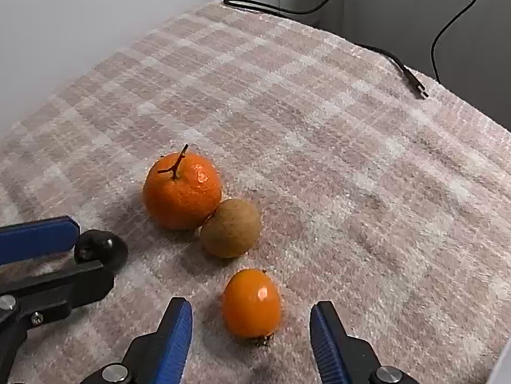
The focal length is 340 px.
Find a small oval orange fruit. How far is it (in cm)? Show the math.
Pixel: (252, 311)
Edge pixels: (251, 269), (251, 338)
Size in the image = 338 − 269 = 69 px
Actual size ≈ 2.8 cm
Distance from the camera = focal length × actual size ÷ size in the image = 340 × 2.8 ÷ 69 = 13.8 cm
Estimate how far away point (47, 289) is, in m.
0.114
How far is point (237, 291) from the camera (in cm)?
13.4
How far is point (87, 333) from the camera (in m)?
0.141
